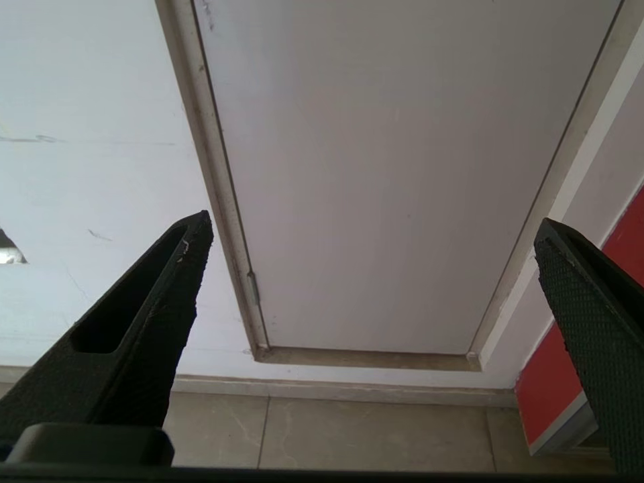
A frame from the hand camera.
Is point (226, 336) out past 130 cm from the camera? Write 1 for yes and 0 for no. 0
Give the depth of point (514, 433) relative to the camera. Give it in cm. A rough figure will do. 112
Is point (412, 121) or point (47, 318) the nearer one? point (412, 121)
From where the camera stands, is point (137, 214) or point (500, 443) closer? point (137, 214)
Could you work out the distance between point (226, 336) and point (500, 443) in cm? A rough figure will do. 76
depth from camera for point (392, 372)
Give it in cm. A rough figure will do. 110
